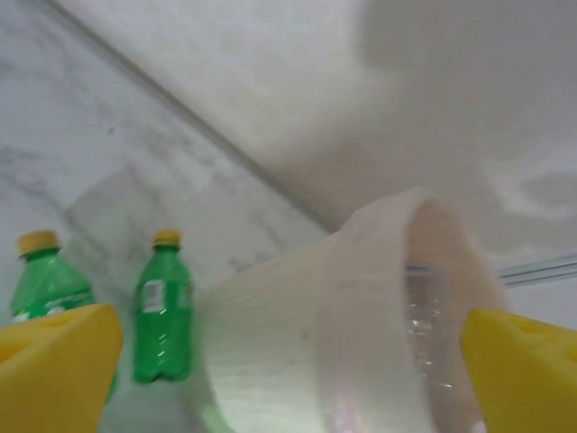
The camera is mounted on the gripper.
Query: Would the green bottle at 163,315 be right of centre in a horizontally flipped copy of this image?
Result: Yes.
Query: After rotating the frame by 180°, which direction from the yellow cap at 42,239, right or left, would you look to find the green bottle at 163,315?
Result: Left.
